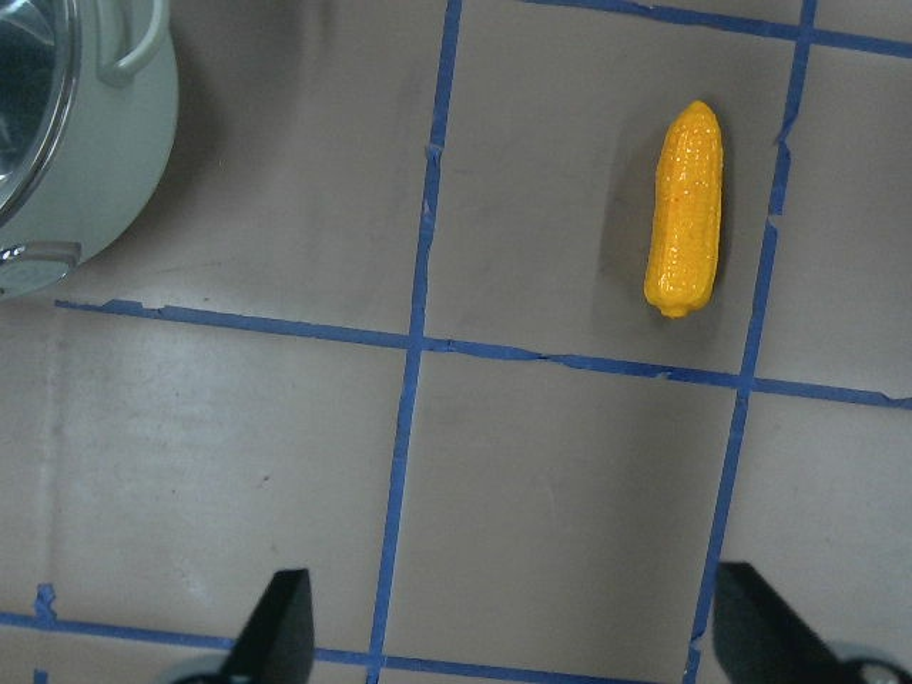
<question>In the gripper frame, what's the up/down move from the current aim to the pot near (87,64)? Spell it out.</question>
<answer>Up: one hundred seventy-eight millimetres.</answer>
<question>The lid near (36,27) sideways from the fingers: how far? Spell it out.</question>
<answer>Left: two hundred sixty-eight millimetres.</answer>
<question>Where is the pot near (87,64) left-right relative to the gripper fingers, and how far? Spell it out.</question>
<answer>Left: one hundred ninety-four millimetres.</answer>
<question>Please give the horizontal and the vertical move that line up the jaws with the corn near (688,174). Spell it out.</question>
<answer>Right: one hundred thirty-three millimetres, up: one hundred forty millimetres.</answer>
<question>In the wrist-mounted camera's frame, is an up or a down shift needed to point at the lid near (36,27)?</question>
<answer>Up.</answer>
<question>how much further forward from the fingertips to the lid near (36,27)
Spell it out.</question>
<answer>Two hundred fifty-seven millimetres.</answer>
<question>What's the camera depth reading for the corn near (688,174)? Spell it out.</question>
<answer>Four hundred nineteen millimetres.</answer>
